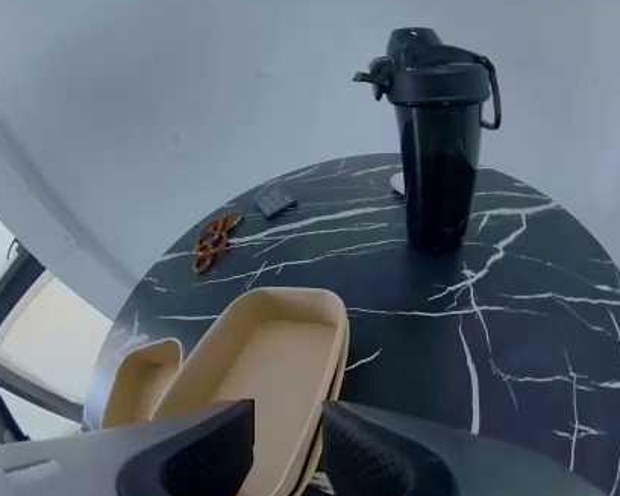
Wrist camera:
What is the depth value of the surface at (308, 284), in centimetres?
27.6 centimetres.
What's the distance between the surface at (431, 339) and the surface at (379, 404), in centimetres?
7.5 centimetres.
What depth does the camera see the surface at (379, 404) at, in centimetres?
15.4 centimetres.
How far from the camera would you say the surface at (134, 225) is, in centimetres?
45.4 centimetres.
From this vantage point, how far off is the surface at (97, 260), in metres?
0.407 metres.
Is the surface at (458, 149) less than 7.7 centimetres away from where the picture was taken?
No.
